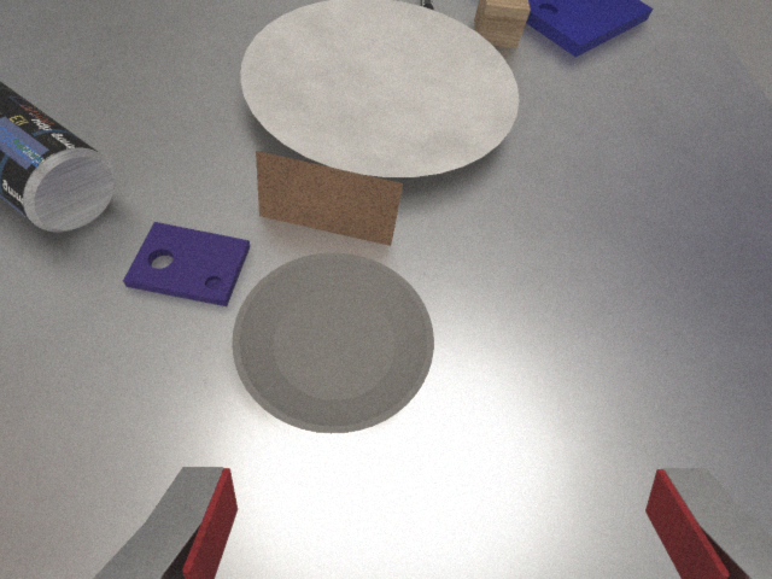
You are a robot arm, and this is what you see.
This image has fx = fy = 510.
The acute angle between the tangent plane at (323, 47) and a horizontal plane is 17°.
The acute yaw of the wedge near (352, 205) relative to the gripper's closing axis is 11°.
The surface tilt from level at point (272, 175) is 79°.
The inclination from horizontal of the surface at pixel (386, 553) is 0°.
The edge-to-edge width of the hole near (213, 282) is 0.01 m.
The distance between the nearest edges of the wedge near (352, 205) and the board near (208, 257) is 0.03 m.
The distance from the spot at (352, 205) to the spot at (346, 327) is 0.09 m.
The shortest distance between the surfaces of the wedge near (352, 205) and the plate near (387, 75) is 0.04 m.
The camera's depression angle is 58°.
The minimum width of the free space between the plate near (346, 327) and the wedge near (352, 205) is 0.03 m.
